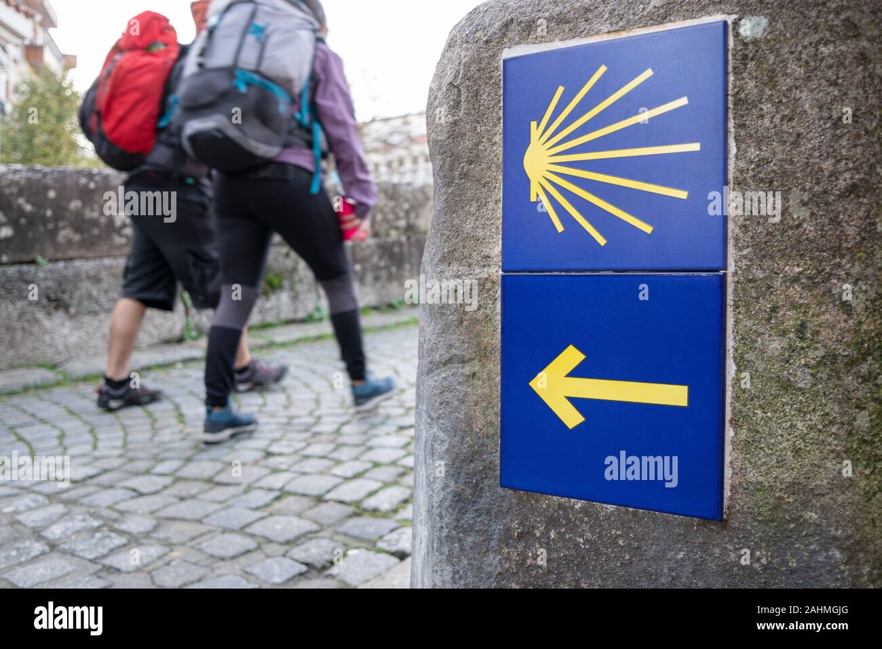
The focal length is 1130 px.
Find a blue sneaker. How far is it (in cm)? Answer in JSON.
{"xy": [226, 423], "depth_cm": 394.4}
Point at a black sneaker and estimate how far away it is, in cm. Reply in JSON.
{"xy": [125, 396], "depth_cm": 434.4}
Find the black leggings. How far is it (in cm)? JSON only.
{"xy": [250, 261], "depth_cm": 391.4}
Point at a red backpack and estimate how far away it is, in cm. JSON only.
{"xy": [131, 93], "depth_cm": 402.4}
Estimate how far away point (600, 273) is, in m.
2.516
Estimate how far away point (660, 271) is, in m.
2.469
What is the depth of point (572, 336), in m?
2.543
